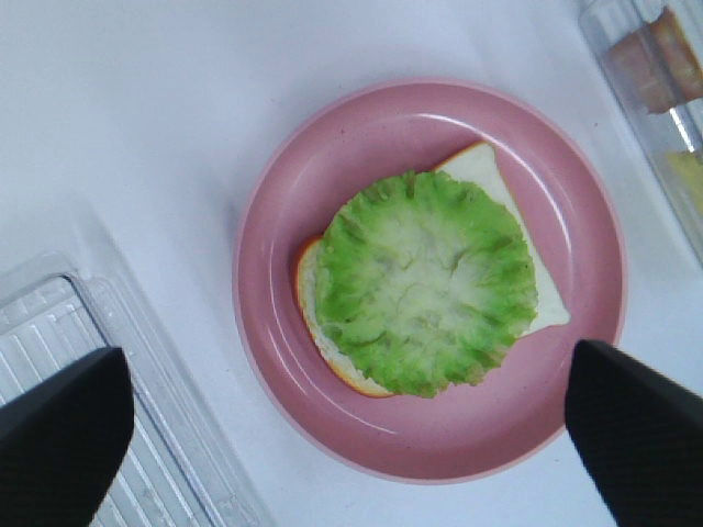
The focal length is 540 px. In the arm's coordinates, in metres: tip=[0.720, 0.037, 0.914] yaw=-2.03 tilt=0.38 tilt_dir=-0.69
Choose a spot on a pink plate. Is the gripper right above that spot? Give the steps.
Pink plate: at (467, 433)
Spot straight below the gripper: (314, 302)
Offset right in the picture ~ 0.087 m
Offset up in the picture ~ -0.073 m
Picture right, in the arm's axes = (cos(yaw), sin(yaw)) = (cos(-2.03), sin(-2.03)) = (-0.443, -0.896)
Picture up, in the arm's axes = (-sin(yaw), cos(yaw)) = (0.896, -0.443)
Move = offset right * picture right + offset up * picture up = 0.087 * (-0.443, -0.896) + (-0.073) * (0.896, -0.443) = (-0.104, -0.046) m
New position = tip + move = (0.720, 0.037) + (-0.104, -0.046) = (0.616, -0.009) m
Distance to move = sqrt((-0.104)**2 + (-0.046)**2) = 0.114 m
Lined up (within 0.02 m)? 0.114 >= 0.02, so no
